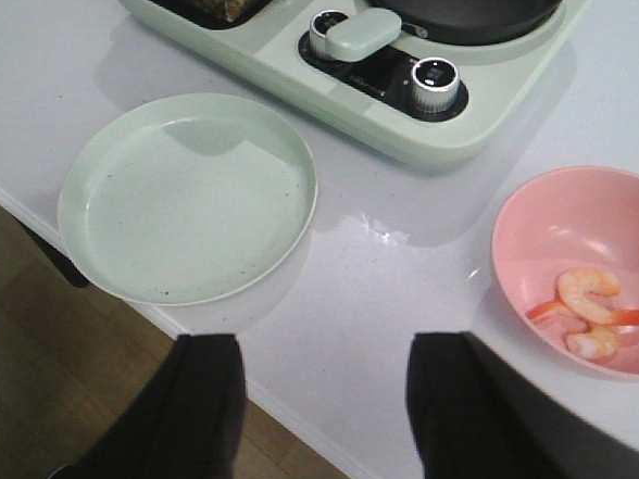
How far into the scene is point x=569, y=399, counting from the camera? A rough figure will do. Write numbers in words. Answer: thirty-three centimetres
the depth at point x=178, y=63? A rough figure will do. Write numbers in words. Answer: forty-eight centimetres
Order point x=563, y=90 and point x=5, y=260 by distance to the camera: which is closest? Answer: point x=563, y=90
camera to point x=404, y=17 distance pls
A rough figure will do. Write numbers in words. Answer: forty centimetres
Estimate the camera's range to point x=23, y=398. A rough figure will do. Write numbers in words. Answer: one hundred thirteen centimetres
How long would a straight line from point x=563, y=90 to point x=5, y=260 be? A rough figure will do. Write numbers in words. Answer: one hundred twenty-nine centimetres
